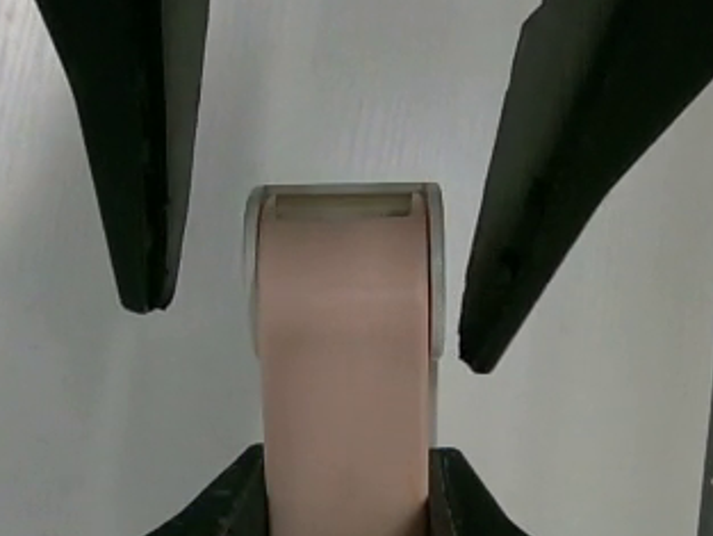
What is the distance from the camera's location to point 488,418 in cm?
34.7

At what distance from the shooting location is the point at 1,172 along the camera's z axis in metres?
0.29

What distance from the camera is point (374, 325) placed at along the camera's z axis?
113 millimetres

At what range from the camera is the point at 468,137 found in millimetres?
357

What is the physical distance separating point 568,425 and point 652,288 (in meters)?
0.07

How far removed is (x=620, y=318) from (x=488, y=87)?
0.362 ft

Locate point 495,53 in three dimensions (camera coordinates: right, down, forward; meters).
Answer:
(0.056, -0.085, 0.365)

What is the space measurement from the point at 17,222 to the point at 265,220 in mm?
202

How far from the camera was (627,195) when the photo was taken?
38.1 cm

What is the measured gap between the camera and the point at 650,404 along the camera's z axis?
37.5 cm

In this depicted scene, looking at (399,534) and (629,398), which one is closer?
(399,534)

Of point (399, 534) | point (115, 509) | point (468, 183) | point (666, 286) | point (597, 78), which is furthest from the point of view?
point (666, 286)

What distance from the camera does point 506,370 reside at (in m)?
0.35

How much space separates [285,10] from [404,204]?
0.761ft

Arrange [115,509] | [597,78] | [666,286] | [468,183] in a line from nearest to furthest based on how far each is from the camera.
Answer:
[597,78] < [115,509] < [468,183] < [666,286]

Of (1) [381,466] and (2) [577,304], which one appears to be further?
(2) [577,304]

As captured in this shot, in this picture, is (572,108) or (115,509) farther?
(115,509)

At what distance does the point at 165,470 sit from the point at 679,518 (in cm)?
22.3

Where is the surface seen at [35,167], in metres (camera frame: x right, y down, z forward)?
(-0.105, -0.032, 0.299)

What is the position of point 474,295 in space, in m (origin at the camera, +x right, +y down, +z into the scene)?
(0.017, 0.004, 0.126)

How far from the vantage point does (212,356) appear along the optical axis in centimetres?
31.2

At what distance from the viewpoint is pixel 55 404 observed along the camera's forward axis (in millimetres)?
292

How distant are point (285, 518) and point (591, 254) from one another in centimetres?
28.0
